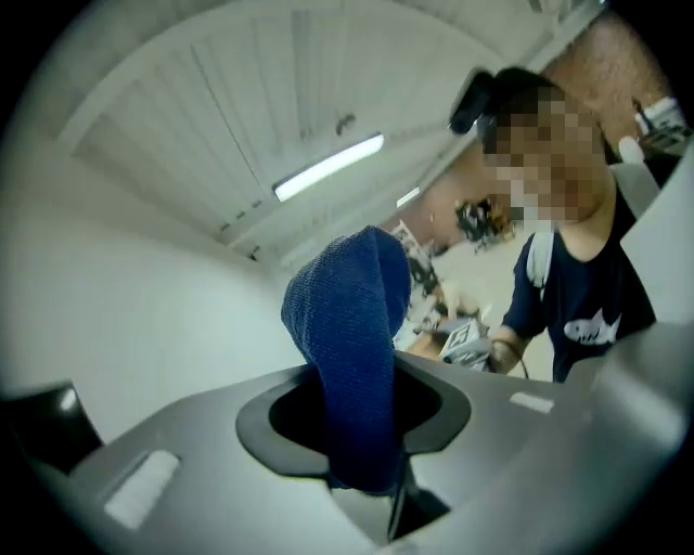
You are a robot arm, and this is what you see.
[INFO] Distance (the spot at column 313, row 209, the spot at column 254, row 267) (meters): 1.38
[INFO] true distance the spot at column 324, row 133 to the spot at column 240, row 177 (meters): 0.92
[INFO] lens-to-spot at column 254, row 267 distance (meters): 2.25
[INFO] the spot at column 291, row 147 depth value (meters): 1.27
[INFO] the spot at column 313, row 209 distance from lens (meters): 2.72
